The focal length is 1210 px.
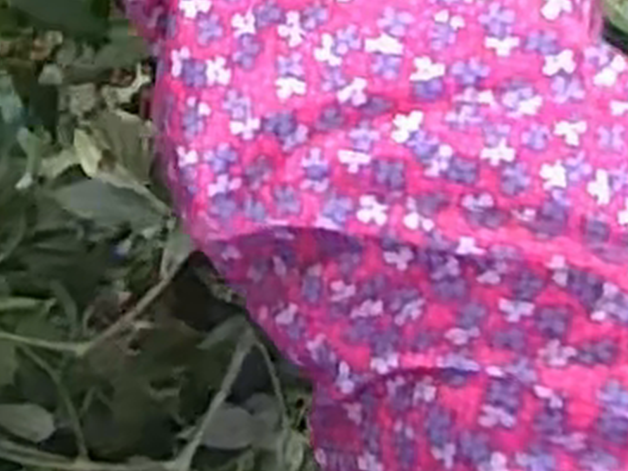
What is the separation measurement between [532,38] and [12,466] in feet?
0.75

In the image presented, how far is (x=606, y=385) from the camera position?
0.27m

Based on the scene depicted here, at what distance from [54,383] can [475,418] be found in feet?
0.67

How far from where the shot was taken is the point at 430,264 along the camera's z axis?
312 millimetres

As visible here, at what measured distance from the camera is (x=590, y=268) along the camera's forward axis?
0.919ft

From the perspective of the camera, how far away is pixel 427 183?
31.6 cm

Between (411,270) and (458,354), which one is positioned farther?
(411,270)

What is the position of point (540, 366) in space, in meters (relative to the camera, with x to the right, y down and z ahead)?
(0.049, 0.029, 0.275)

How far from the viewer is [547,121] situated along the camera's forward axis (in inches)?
12.45

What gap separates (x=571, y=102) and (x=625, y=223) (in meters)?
0.04

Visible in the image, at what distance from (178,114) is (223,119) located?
13 mm

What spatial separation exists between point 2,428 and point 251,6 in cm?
19.2

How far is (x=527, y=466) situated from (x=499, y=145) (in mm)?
88

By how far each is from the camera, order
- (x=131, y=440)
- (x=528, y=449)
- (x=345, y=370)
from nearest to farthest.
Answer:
(x=528, y=449) < (x=345, y=370) < (x=131, y=440)

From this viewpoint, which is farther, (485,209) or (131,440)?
(131,440)

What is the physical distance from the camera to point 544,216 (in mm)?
318

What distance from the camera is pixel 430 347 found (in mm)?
290

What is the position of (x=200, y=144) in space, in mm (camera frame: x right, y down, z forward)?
(-30, -24, 324)

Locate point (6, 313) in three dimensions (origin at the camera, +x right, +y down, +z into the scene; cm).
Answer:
(-11.4, 2.9, 44.2)

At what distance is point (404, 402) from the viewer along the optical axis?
29.6cm

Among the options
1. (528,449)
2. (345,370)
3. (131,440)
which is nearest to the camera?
(528,449)

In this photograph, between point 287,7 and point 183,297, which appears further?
point 183,297

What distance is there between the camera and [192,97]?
0.32m
